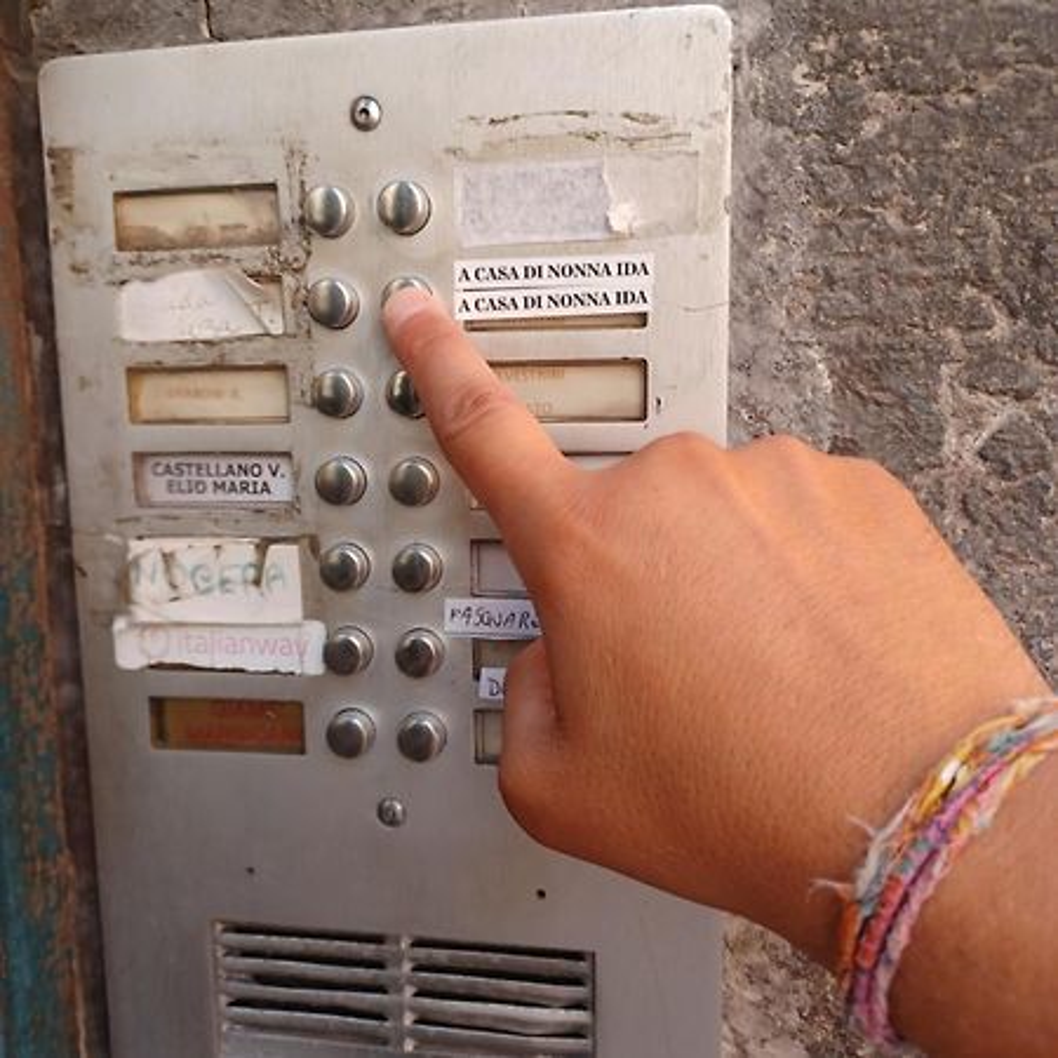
Prompt: The italianway sticker at (222, 647): how long?
Response: ~6.4 centimetres

